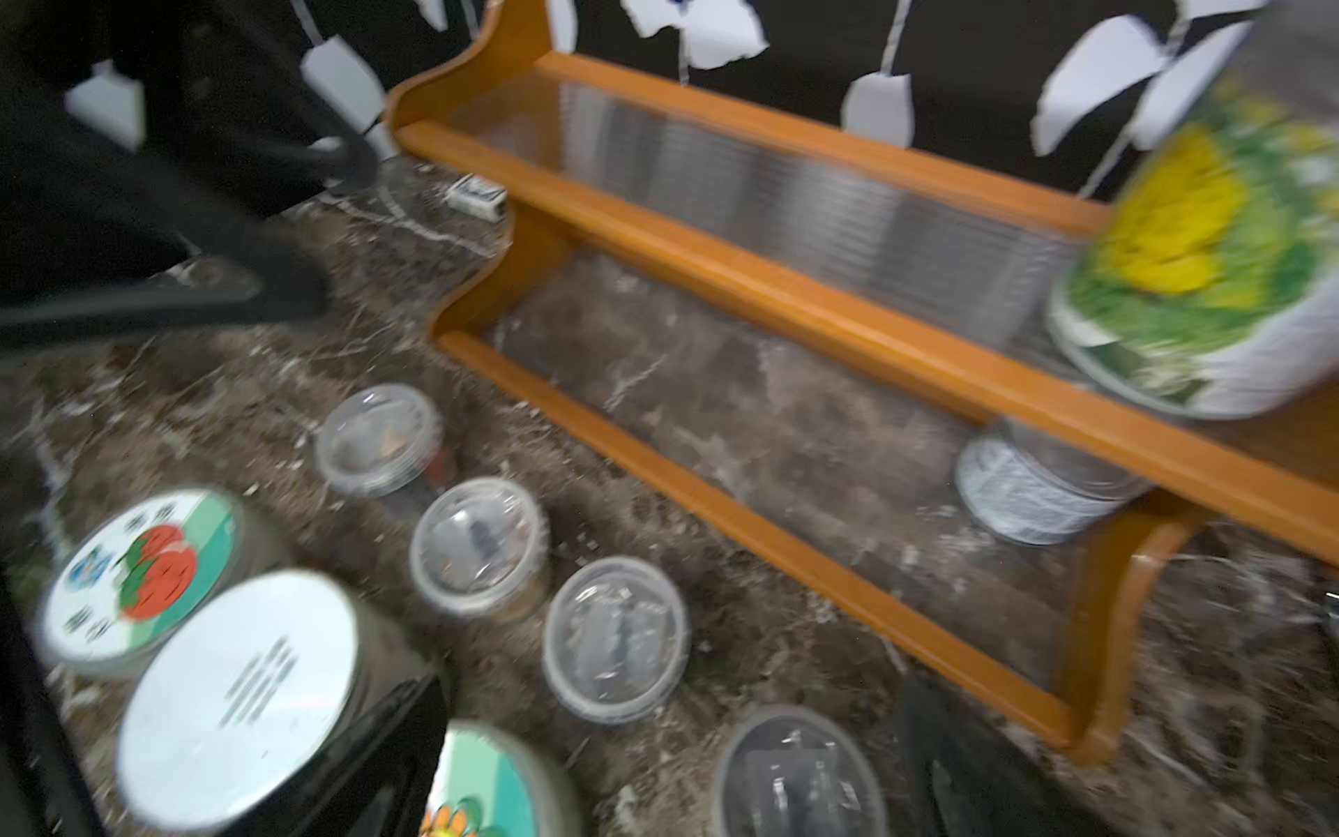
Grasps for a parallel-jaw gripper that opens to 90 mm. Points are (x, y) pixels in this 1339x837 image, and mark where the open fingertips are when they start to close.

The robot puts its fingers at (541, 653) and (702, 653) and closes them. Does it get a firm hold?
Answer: Yes

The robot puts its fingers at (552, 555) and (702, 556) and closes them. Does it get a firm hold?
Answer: No

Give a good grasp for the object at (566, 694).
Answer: [[541, 698], [695, 603]]

